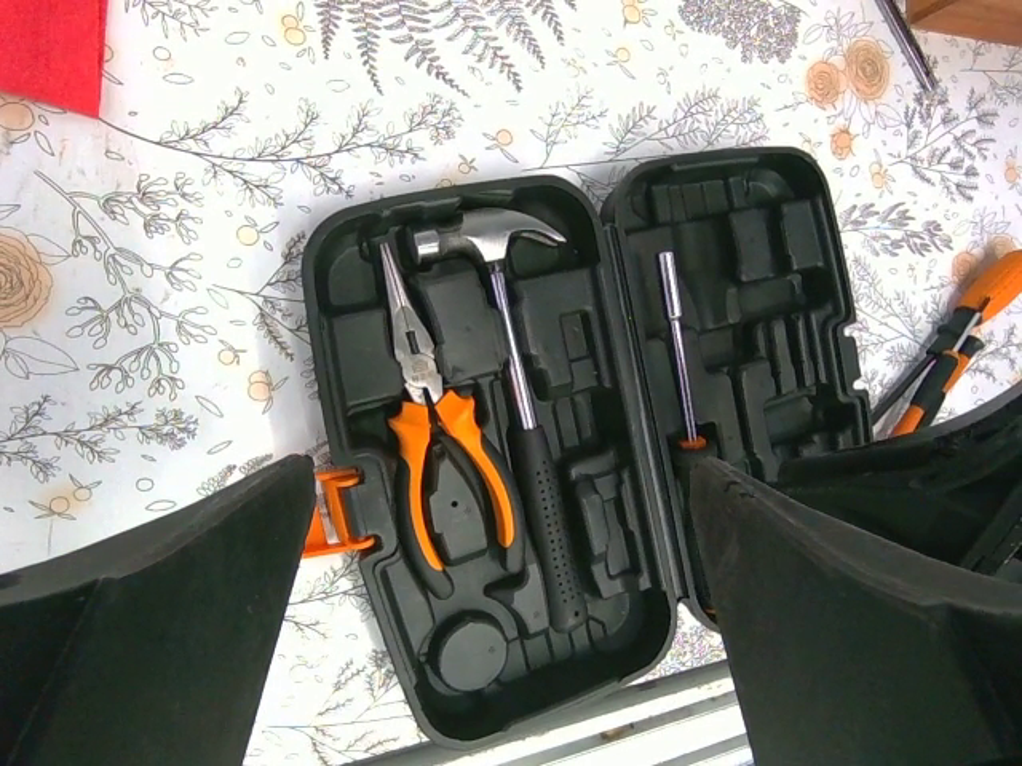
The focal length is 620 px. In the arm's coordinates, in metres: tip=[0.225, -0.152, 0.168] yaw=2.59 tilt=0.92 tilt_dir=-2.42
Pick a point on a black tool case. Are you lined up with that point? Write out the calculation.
Black tool case: at (743, 216)
Going straight down, the gripper lands at: (394, 428)
Offset right in the picture ~ 0.190 m
Offset up in the picture ~ 0.112 m
Picture right, in the arm's axes = (cos(yaw), sin(yaw)) = (cos(2.59), sin(2.59)) = (-0.852, 0.524)
Picture up, in the arm's axes = (-sin(yaw), cos(yaw)) = (-0.524, -0.852)
Move = offset right * picture right + offset up * picture up = 0.190 * (-0.852, 0.524) + 0.112 * (-0.524, -0.852) = (-0.221, 0.004) m
Goal = tip + move = (0.225, -0.152) + (-0.221, 0.004) = (0.004, -0.148) m
Length of the move = sqrt((-0.221)**2 + 0.004**2) = 0.221 m
Lined up (within 0.02 m)? 0.221 >= 0.02, so no
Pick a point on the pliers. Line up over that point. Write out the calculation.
Pliers: at (431, 410)
Going straight down, the gripper lands at: (394, 428)
Offset right in the picture ~ 0.019 m
Offset up in the picture ~ 0.008 m
Picture right, in the arm's axes = (cos(yaw), sin(yaw)) = (cos(2.59), sin(2.59)) = (-0.852, 0.524)
Picture up, in the arm's axes = (-sin(yaw), cos(yaw)) = (-0.524, -0.852)
Move = offset right * picture right + offset up * picture up = 0.019 * (-0.852, 0.524) + 0.008 * (-0.524, -0.852) = (-0.020, 0.003) m
Goal = tip + move = (0.225, -0.152) + (-0.020, 0.003) = (0.205, -0.149) m
Length of the move = sqrt((-0.020)**2 + 0.003**2) = 0.02022 m
Lined up before moving (within 0.02 m)? 0.02022 >= 0.02, so no
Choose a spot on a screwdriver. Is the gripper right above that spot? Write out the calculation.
Screwdriver: at (995, 288)
Going straight down, the gripper lands at: (394, 428)
Offset right in the picture ~ 0.418 m
Offset up in the picture ~ 0.087 m
Picture right, in the arm's axes = (cos(yaw), sin(yaw)) = (cos(2.59), sin(2.59)) = (-0.852, 0.524)
Picture up, in the arm's axes = (-sin(yaw), cos(yaw)) = (-0.524, -0.852)
Move = offset right * picture right + offset up * picture up = 0.418 * (-0.852, 0.524) + 0.087 * (-0.524, -0.852) = (-0.402, 0.145) m
Goal = tip + move = (0.225, -0.152) + (-0.402, 0.145) = (-0.177, -0.007) m
Length of the move = sqrt((-0.402)**2 + 0.145**2) = 0.427 m
Lined up (within 0.02 m)? 0.427 >= 0.02, so no
